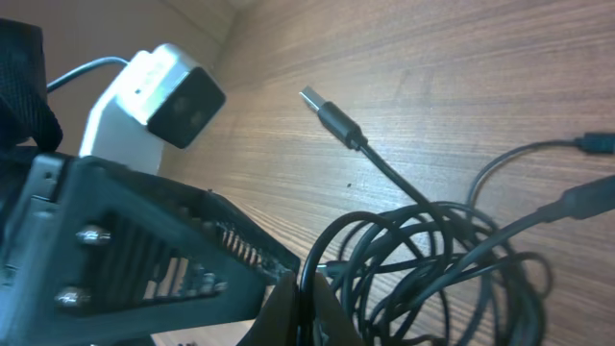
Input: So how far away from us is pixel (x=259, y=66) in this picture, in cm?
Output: Depth: 64.9 cm.
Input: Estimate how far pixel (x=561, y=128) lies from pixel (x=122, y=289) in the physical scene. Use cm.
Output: 30.7 cm
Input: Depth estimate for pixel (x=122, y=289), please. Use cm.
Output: The depth is 10.7 cm.
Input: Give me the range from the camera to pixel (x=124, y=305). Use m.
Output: Maybe 0.107 m.
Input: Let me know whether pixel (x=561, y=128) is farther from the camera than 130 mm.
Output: Yes
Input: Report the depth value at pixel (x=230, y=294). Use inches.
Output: Somewhere near 4.2 in.
